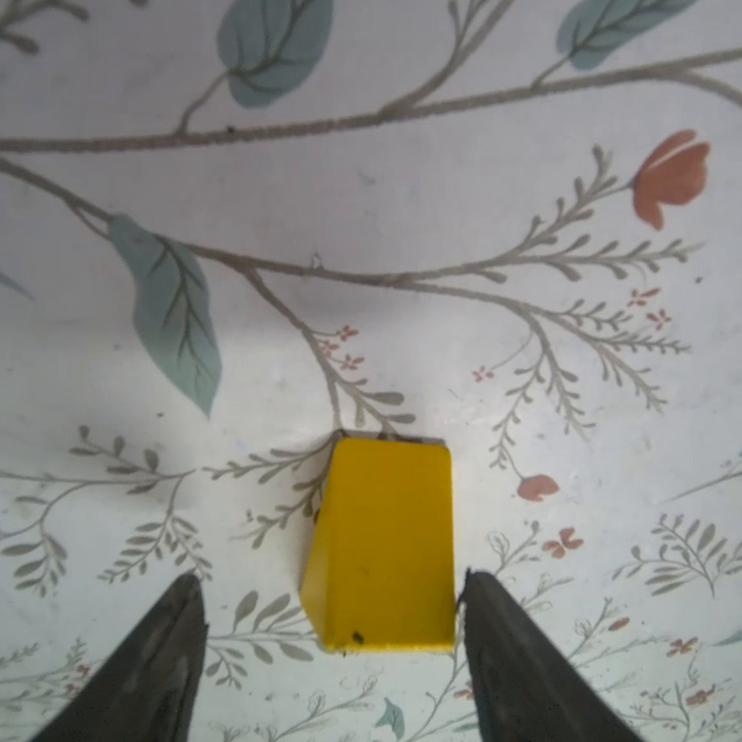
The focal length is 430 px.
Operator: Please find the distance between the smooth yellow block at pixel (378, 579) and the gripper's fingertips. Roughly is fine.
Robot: 1 cm
